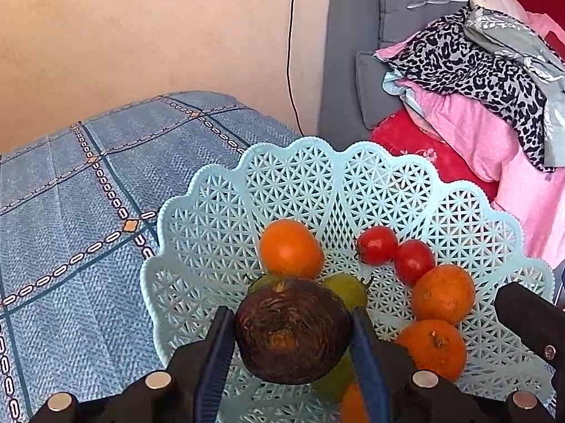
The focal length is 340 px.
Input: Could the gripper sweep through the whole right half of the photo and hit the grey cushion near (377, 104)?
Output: yes
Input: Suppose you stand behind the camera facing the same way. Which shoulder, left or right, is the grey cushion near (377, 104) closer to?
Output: right
